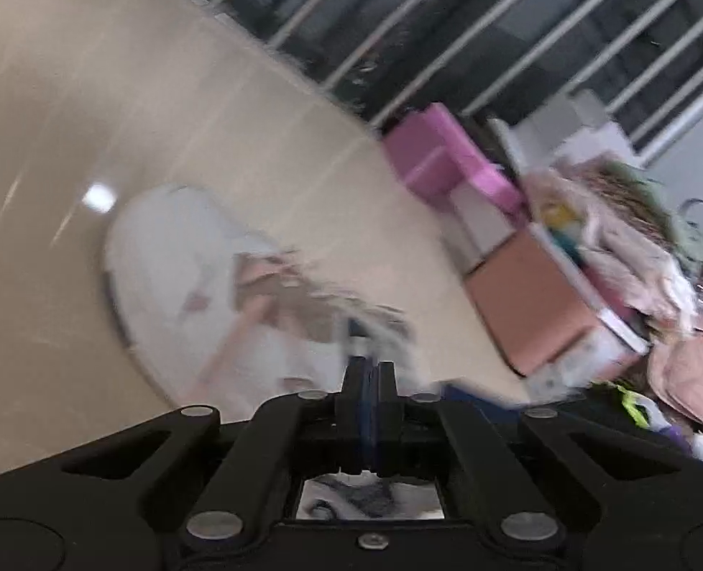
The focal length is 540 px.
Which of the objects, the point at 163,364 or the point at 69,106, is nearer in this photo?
the point at 163,364

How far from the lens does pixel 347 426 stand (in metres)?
0.10

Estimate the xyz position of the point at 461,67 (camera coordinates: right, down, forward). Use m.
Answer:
(0.211, -0.420, 0.964)

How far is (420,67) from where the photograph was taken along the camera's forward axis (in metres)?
0.94

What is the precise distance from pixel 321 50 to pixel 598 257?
59.4cm

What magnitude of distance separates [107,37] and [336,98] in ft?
1.80

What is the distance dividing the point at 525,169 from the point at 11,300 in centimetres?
84.2

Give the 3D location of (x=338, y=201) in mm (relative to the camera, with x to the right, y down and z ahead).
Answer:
(-15, -101, 636)

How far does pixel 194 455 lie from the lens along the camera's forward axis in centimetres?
8.1

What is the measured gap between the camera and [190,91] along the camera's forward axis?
1.723 ft

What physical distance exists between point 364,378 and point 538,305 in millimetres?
604

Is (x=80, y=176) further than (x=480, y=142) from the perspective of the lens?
No

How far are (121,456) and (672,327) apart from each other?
2.613 ft

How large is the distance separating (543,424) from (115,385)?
21.8cm

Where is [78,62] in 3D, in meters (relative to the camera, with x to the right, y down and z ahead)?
(-0.239, -0.187, 0.392)

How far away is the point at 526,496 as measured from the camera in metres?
0.07

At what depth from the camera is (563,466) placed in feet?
0.24

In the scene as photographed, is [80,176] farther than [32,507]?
Yes

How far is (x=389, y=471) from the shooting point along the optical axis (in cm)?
10.0

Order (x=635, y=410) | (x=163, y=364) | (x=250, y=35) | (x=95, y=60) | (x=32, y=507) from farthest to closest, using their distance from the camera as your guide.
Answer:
(x=250, y=35) > (x=635, y=410) > (x=95, y=60) > (x=163, y=364) > (x=32, y=507)

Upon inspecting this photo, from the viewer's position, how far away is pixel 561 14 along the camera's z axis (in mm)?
922

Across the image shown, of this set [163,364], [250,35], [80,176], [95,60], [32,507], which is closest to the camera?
[32,507]

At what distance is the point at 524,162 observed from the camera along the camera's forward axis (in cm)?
92.0
